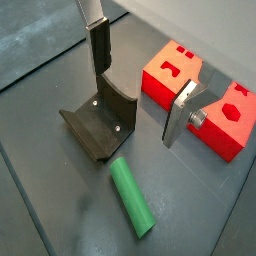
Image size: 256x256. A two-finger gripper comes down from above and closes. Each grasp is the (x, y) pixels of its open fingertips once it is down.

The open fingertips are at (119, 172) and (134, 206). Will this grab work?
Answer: No

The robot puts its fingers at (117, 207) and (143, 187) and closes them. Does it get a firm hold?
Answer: Yes

